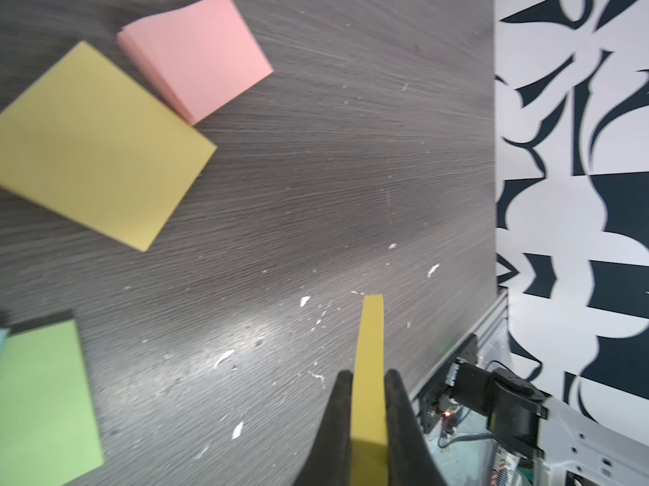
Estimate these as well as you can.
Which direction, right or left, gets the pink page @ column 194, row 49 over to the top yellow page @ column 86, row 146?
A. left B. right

A. left

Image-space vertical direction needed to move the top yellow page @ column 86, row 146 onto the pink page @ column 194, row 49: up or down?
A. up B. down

A. up

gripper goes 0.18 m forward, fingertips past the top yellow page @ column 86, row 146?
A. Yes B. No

A. Yes

